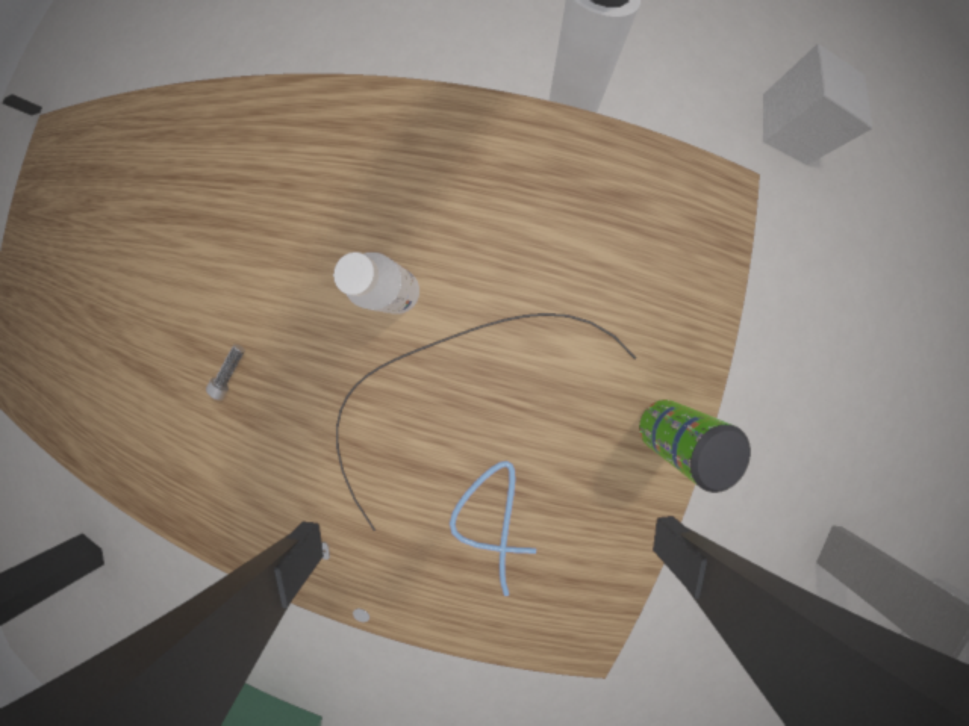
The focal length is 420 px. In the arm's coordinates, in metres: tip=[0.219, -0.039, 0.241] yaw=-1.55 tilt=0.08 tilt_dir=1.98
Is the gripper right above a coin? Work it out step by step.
Coin: pixel (361, 614)
Spot straight below the gripper: (501, 404)
Error right in the image: about -0.167 m
Error up in the image: about -0.264 m
Image right, in the arm's axes = (cos(yaw), sin(yaw)) = (cos(-1.55), sin(-1.55)) = (0.021, -1.000)
Image up, in the arm's axes = (-sin(yaw), cos(yaw)) = (1.000, 0.021)
Move = error right * image right + error up * image up = -0.167 * (0.021, -1.000) + (-0.264) * (1.000, 0.021) = (-0.268, 0.161) m
New position = tip + move = (0.219, -0.039) + (-0.268, 0.161) = (-0.049, 0.122) m
Length of the move = sqrt((-0.268)^2 + 0.161^2) = 0.313 m
Lined up (within 0.02 m)? 0.313 >= 0.02, so no
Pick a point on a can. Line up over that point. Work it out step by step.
Can: pixel (697, 445)
Spot straight below the gripper: (501, 404)
Error right in the image: about 0.142 m
Error up in the image: about -0.011 m
Image right, in the arm's axes = (cos(yaw), sin(yaw)) = (cos(-1.55), sin(-1.55)) = (0.021, -1.000)
Image up, in the arm's axes = (-sin(yaw), cos(yaw)) = (1.000, 0.021)
Move = error right * image right + error up * image up = 0.142 * (0.021, -1.000) + (-0.011) * (1.000, 0.021) = (-0.008, -0.142) m
New position = tip + move = (0.219, -0.039) + (-0.008, -0.142) = (0.211, -0.181) m
Length of the move = sqrt((-0.008)^2 + (-0.142)^2) = 0.142 m
Lined up to begin with (within 0.02 m)? 0.142 >= 0.02, so no
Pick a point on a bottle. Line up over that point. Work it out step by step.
Bottle: pixel (376, 283)
Spot straight below the gripper: (501, 404)
Error right in the image: about -0.089 m
Error up in the image: about 0.104 m
Image right, in the arm's axes = (cos(yaw), sin(yaw)) = (cos(-1.55), sin(-1.55)) = (0.021, -1.000)
Image up, in the arm's axes = (-sin(yaw), cos(yaw)) = (1.000, 0.021)
Move = error right * image right + error up * image up = -0.089 * (0.021, -1.000) + 0.104 * (1.000, 0.021) = (0.102, 0.091) m
New position = tip + move = (0.219, -0.039) + (0.102, 0.091) = (0.321, 0.052) m
Length of the move = sqrt(0.102^2 + 0.091^2) = 0.137 m
Lined up to begin with (within 0.02 m)? 0.137 >= 0.02, so no
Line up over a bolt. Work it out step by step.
Bolt: pixel (226, 374)
Spot straight below the gripper: (501, 404)
Error right in the image: about -0.299 m
Error up in the image: about 0.029 m
Image right, in the arm's axes = (cos(yaw), sin(yaw)) = (cos(-1.55), sin(-1.55)) = (0.021, -1.000)
Image up, in the arm's axes = (-sin(yaw), cos(yaw)) = (1.000, 0.021)
Move = error right * image right + error up * image up = -0.299 * (0.021, -1.000) + 0.029 * (1.000, 0.021) = (0.023, 0.300) m
New position = tip + move = (0.219, -0.039) + (0.023, 0.300) = (0.242, 0.261) m
Length of the move = sqrt(0.023^2 + 0.300^2) = 0.301 m
Lined up to begin with (within 0.02 m)? 0.301 >= 0.02, so no
